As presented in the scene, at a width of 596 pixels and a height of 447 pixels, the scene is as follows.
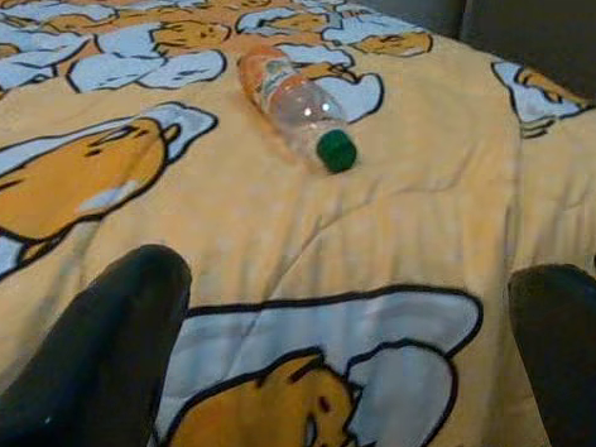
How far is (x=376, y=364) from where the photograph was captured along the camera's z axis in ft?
1.052

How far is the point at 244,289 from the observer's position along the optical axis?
11.87 inches

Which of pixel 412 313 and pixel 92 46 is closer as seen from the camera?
pixel 412 313

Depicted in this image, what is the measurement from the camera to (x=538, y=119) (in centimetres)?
46.7

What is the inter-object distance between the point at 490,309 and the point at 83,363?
315 millimetres

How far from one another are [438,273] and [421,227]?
0.035 m

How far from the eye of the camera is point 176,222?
1.067ft

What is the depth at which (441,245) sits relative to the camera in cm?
34.7

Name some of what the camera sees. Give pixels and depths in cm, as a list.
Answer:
- green cap [335, 152]: 38.8 cm

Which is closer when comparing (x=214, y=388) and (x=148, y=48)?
(x=214, y=388)

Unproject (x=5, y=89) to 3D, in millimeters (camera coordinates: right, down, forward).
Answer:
(-300, -138, 527)

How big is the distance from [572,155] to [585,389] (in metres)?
0.398

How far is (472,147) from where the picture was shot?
1.391 ft

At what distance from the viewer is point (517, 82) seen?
21.41 inches

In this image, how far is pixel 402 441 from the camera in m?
0.333

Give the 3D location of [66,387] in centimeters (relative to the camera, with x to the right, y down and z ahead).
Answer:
(-2.7, 1.9, 6.0)

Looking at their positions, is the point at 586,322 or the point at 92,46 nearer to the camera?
the point at 586,322

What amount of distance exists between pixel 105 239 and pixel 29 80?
0.337m
